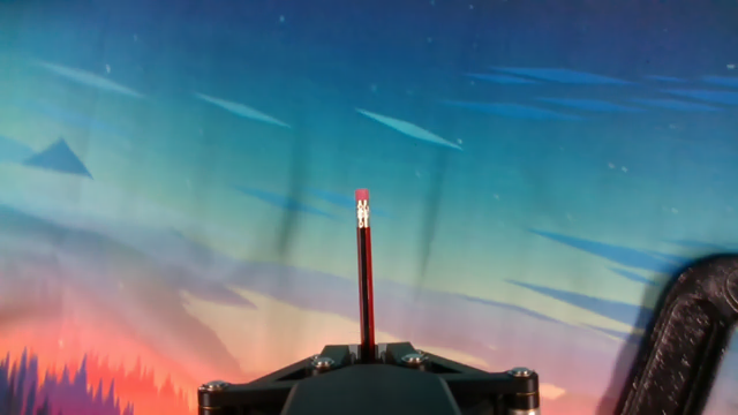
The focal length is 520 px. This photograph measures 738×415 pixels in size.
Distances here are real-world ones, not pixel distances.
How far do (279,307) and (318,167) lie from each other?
0.305 feet

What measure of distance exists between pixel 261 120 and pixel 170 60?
0.07 m

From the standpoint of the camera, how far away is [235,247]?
33.0 centimetres

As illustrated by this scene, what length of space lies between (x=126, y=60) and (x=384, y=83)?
0.16 m

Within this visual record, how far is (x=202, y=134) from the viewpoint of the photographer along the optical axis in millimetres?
323

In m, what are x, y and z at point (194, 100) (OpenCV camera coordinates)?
(-0.110, -0.070, 0.321)

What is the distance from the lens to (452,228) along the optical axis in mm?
338

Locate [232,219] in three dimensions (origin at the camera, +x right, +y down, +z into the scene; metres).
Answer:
(-0.089, 0.003, 0.329)

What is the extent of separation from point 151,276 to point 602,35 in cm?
31.9

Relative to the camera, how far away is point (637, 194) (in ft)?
1.10

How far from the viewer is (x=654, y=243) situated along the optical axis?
0.34 meters

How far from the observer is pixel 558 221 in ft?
1.12

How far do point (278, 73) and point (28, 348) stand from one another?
236mm

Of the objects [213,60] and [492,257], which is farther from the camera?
[492,257]

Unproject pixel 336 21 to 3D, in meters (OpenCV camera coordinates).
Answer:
(-0.023, -0.119, 0.322)

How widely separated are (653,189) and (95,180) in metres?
0.35

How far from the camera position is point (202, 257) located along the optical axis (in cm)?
33.0

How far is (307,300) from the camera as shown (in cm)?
33.6

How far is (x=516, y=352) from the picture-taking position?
1.124 feet
